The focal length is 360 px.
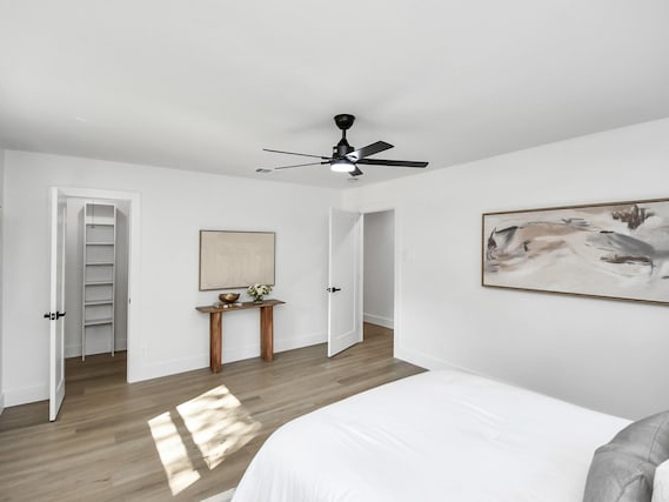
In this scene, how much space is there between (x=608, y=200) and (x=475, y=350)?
6.35 ft

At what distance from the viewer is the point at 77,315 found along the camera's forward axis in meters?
4.99

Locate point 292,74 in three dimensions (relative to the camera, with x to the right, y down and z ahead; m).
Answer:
(-0.23, -0.98, 1.98)

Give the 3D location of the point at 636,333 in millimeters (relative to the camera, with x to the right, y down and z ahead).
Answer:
(2362, 643, 2755)

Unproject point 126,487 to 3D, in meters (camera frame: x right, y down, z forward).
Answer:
(-1.31, 1.49, 2.27)

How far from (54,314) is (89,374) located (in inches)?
61.4

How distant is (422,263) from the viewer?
4483 mm

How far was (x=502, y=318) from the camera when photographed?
3648 mm

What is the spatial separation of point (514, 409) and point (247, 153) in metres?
3.08

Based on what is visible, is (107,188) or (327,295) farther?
(327,295)

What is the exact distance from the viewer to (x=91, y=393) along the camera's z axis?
3.72 meters

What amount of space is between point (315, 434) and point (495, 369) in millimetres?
2741

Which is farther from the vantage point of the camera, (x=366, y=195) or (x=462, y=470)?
(x=366, y=195)

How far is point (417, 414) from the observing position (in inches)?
72.3

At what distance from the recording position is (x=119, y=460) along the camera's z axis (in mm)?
2547

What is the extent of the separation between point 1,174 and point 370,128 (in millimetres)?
3492

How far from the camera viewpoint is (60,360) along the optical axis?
3.41 metres

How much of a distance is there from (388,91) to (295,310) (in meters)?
3.78

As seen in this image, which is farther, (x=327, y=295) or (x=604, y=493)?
(x=327, y=295)

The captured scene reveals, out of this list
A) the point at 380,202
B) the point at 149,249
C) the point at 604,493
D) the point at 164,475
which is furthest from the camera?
the point at 380,202

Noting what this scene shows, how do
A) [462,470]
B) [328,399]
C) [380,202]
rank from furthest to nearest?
[380,202] → [328,399] → [462,470]

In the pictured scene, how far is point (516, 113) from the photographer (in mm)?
2537

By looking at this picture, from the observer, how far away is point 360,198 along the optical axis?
215 inches
